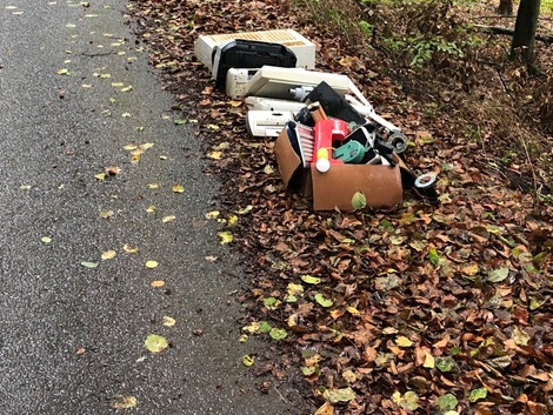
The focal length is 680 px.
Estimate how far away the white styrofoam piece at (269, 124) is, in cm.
581.6
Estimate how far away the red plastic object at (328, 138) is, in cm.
491.4
